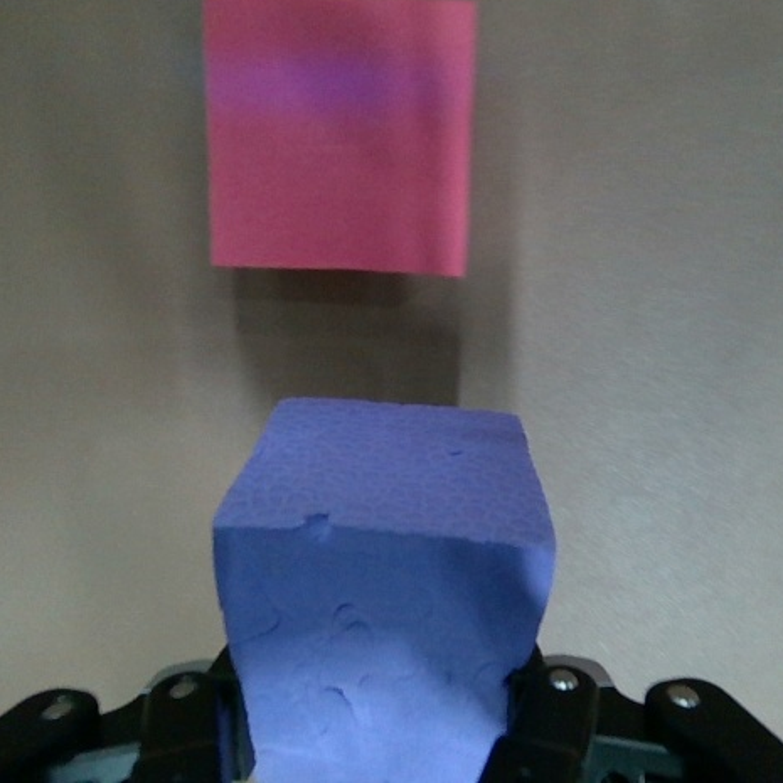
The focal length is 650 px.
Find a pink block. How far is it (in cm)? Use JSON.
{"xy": [339, 93], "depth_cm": 14.0}
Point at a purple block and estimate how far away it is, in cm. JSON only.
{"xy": [384, 539], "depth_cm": 10.9}
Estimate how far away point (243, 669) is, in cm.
11.7
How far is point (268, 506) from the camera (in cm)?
11.5
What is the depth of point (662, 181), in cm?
19.7
